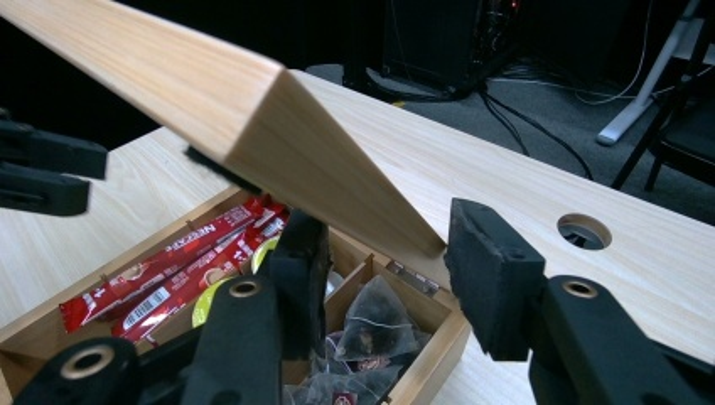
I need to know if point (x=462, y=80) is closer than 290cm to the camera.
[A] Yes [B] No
A

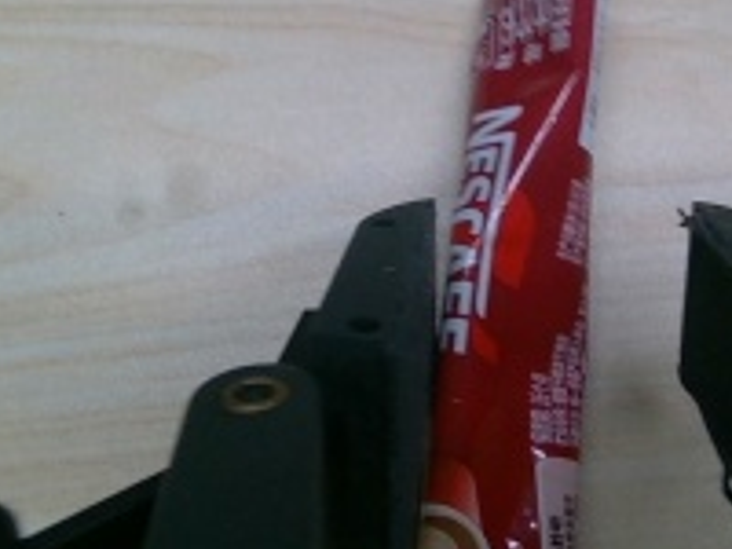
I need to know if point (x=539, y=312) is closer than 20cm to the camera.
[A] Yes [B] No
A

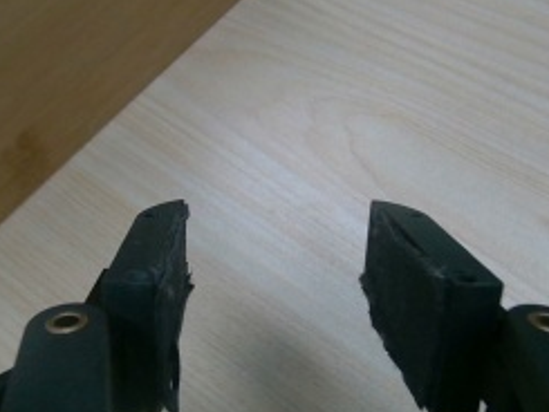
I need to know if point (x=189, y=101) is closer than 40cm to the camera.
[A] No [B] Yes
B

